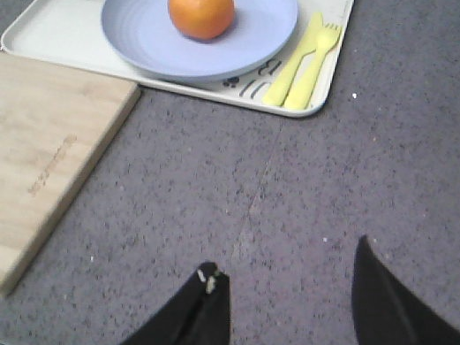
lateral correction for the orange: Left.
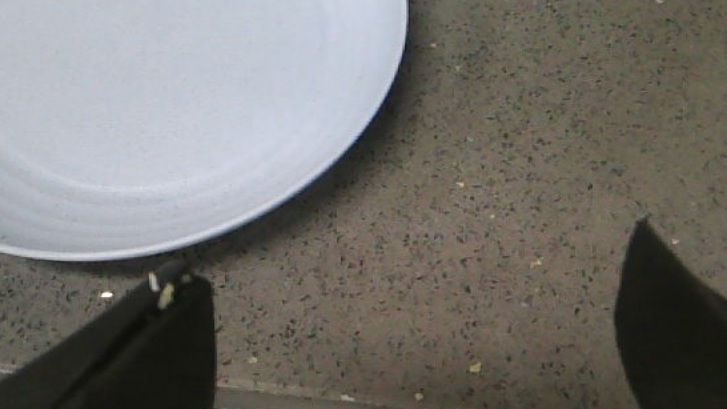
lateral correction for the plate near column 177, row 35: Left.
